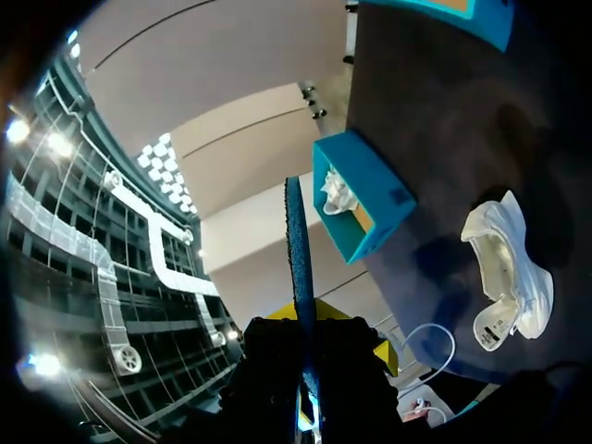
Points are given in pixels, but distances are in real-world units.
The direct distance between pixel (x=361, y=295) and pixel (x=173, y=227) works out to 6.15 m.
In the real scene, pixel (x=451, y=206) and pixel (x=289, y=114) are separated by 2.32 m, point to point.
Between pixel (x=361, y=295) and pixel (x=355, y=172), the greater distance from the camera belongs to pixel (x=361, y=295).
From where the picture was taken, pixel (x=173, y=227) is about 5.35 m away.
Pixel (x=266, y=200) is farther from the camera than pixel (x=451, y=130) by 1.87 m.
